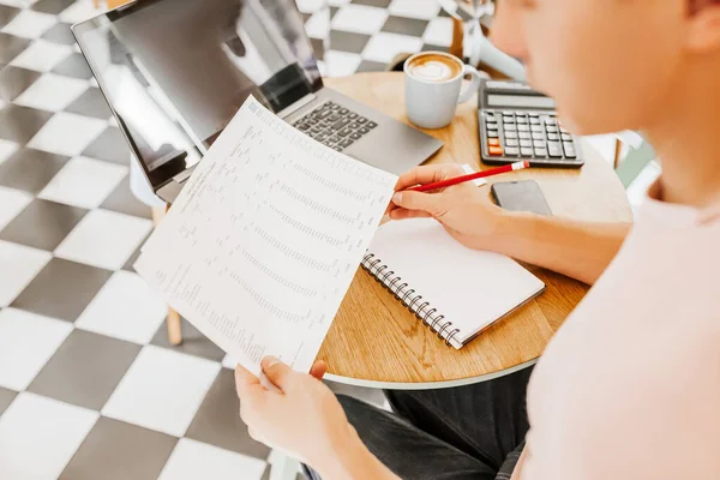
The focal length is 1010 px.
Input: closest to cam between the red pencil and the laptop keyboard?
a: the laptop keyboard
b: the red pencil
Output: b
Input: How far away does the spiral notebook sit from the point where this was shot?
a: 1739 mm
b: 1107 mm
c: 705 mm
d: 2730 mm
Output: b
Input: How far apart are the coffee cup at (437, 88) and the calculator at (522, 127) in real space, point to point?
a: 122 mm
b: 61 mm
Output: a
